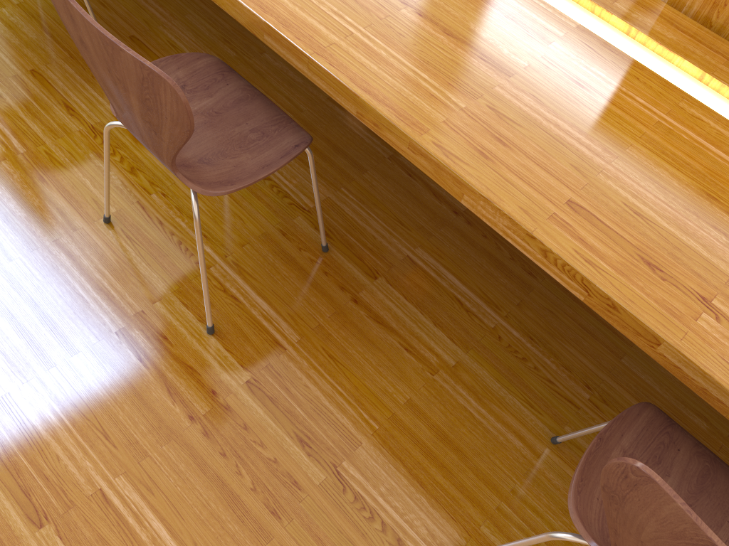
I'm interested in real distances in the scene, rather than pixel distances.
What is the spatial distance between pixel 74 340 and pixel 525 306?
107 cm

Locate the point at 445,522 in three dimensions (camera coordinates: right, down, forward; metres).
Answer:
(0.16, 0.51, 1.29)

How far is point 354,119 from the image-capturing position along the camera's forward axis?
1.90 meters

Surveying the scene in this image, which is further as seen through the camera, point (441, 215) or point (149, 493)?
point (441, 215)

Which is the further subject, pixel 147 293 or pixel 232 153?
pixel 147 293

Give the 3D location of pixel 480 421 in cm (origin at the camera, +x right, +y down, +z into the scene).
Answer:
(26, 33, 142)

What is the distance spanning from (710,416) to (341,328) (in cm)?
91

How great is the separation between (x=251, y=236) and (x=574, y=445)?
0.92 m

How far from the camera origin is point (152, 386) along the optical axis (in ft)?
4.45

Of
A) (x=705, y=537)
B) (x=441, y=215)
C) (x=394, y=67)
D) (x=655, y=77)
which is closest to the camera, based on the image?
(x=705, y=537)

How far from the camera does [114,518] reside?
120 cm

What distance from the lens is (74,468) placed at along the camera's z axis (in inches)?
48.9

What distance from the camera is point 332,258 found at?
161 cm

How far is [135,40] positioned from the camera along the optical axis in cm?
195

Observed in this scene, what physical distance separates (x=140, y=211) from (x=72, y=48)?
669 mm

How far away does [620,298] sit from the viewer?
0.90 metres

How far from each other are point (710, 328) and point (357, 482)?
2.43 feet

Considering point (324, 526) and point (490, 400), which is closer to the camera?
point (324, 526)

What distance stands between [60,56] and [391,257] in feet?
3.82

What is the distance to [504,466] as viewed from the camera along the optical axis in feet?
4.49

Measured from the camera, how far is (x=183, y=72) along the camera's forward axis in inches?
53.0

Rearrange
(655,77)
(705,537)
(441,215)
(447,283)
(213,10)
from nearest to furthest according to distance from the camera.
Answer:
(705,537), (655,77), (447,283), (441,215), (213,10)

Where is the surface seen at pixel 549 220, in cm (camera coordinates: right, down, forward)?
(28, -8, 97)
